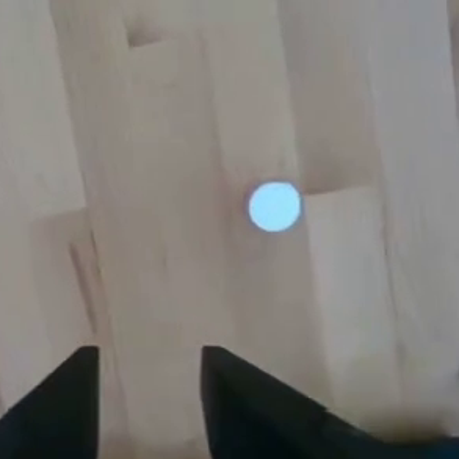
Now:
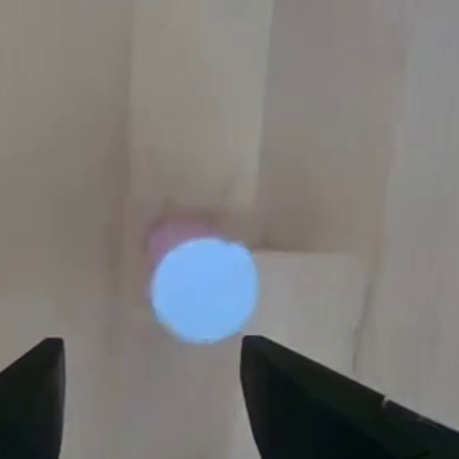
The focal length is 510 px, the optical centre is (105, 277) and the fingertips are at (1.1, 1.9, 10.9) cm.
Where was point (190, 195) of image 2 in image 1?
[262, 169]
